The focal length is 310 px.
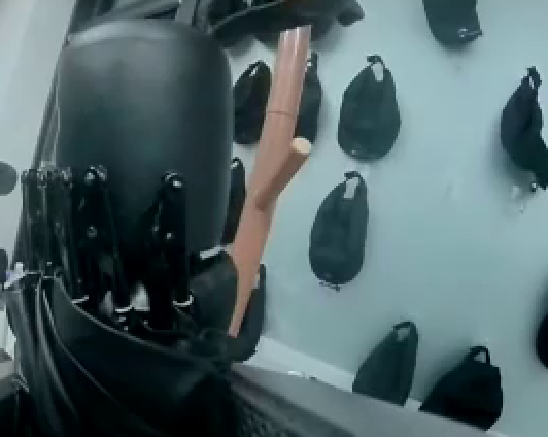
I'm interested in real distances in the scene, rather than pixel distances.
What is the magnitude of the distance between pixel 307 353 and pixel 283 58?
29.34 inches

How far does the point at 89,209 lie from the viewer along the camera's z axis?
0.236 ft

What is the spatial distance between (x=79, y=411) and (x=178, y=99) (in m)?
0.095

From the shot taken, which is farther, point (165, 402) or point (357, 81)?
point (357, 81)

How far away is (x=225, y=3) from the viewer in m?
0.980

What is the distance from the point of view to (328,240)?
0.810 metres

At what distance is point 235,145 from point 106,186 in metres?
0.948

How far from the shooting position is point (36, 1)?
1117 millimetres

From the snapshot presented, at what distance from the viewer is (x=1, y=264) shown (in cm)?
109.1

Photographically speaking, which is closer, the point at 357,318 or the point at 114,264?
the point at 114,264

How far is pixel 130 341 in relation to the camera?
7.3cm

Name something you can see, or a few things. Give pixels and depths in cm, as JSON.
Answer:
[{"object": "folded black umbrella", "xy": [124, 421], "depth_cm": 7.2}, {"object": "stand", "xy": [293, 71], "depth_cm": 32.1}]

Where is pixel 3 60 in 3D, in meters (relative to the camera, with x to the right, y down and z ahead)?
(-1.447, -0.949, 1.185)

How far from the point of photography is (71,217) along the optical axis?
0.070 m

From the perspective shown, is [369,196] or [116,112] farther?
[369,196]

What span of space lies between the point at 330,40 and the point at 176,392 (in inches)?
40.36

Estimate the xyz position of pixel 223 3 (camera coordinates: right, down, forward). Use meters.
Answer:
(-0.117, -0.751, 0.979)

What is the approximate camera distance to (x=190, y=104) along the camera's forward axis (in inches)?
3.38
